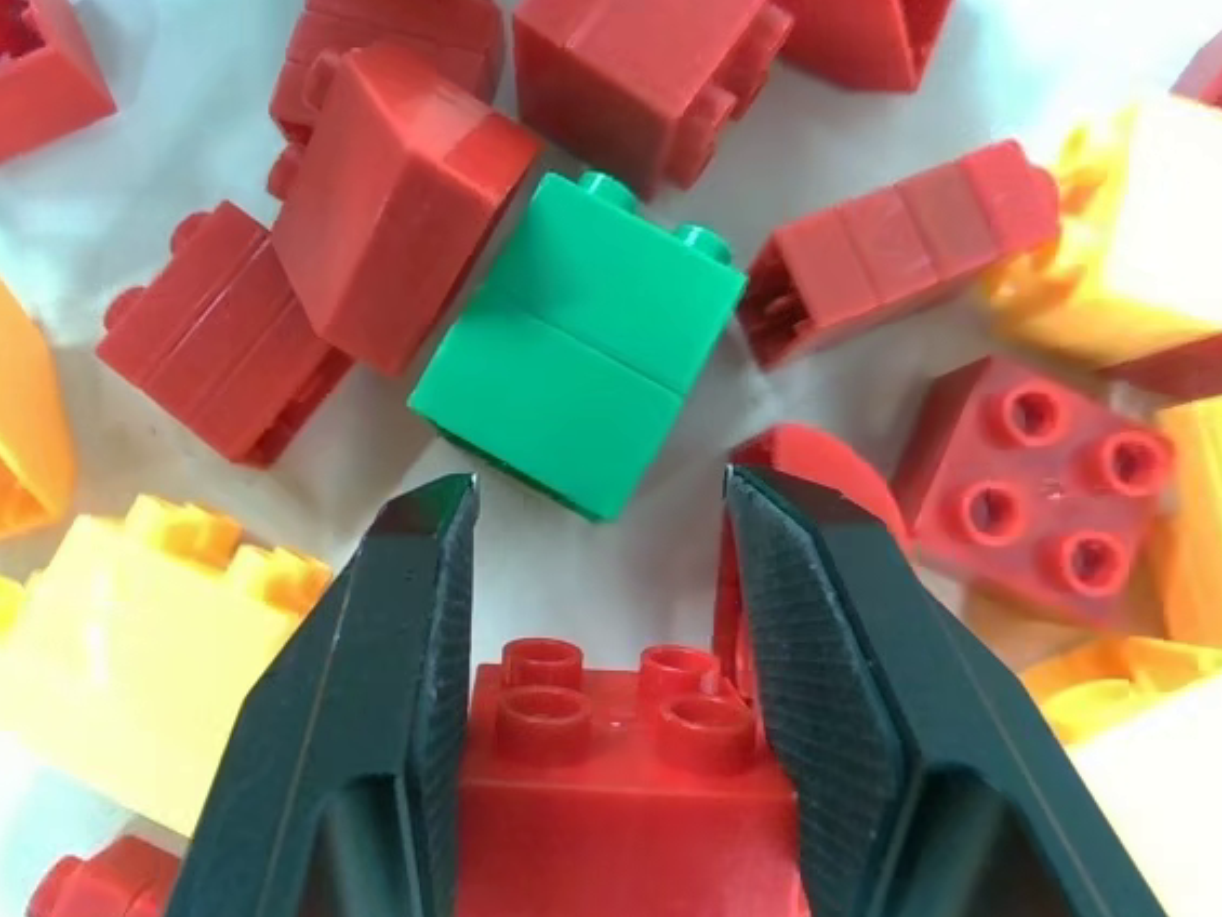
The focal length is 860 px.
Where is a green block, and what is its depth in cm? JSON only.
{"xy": [528, 396], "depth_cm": 10.8}
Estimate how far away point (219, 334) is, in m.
0.119
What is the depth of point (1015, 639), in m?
0.128
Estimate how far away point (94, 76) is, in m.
0.134
